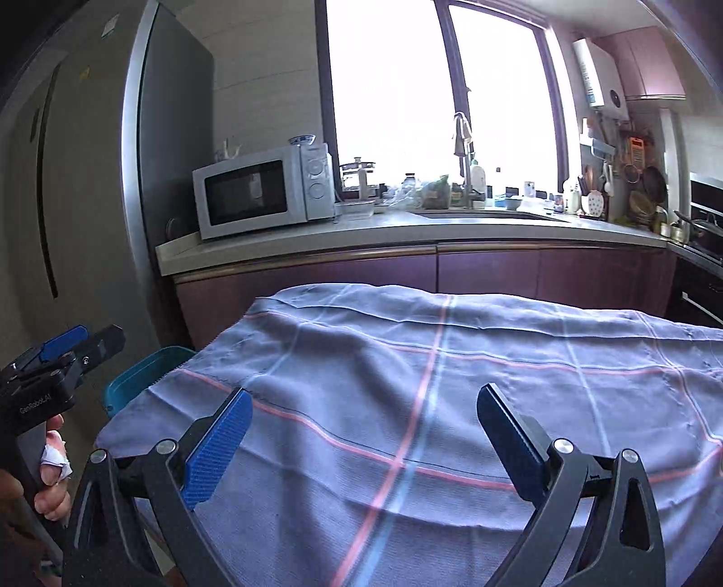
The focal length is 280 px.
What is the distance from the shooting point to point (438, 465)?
0.554 ft

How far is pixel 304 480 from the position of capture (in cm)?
16.0

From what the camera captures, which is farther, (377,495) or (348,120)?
(348,120)

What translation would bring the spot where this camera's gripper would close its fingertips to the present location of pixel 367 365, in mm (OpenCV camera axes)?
(3, 17, 146)

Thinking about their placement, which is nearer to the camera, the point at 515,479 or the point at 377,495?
the point at 515,479

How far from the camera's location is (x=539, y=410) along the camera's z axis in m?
0.199

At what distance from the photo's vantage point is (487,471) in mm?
157

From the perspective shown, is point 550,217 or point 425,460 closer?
point 425,460

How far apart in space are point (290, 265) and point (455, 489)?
60.9 centimetres

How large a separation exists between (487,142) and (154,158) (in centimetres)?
150.9

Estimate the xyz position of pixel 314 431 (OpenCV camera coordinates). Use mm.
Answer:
(-38, 93, 201)

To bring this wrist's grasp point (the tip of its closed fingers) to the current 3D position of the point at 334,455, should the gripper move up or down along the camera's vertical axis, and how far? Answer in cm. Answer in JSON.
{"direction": "down", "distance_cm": 6.9}

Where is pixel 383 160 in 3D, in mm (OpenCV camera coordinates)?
(99, -736, 1189)

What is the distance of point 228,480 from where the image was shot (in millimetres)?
161

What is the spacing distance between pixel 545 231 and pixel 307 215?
2.390ft

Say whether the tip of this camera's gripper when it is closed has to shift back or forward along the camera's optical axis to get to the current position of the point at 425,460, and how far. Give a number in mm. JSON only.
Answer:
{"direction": "forward", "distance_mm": 45}

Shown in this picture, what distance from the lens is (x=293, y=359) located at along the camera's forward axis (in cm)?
30.6

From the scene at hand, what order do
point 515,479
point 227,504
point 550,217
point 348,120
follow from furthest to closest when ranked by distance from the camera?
1. point 348,120
2. point 550,217
3. point 227,504
4. point 515,479

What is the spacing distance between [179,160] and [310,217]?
1.769 feet

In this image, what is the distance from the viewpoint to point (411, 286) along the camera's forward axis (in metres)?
0.709

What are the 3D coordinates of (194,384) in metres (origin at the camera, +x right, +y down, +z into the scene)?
(-0.185, 0.079, 0.257)

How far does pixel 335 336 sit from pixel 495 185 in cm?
121.3

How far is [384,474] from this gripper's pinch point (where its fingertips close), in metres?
0.086

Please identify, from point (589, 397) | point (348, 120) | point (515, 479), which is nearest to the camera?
point (515, 479)

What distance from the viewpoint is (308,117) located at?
0.973m

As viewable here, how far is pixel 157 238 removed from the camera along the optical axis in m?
0.620

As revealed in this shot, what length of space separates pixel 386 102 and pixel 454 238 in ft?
3.102
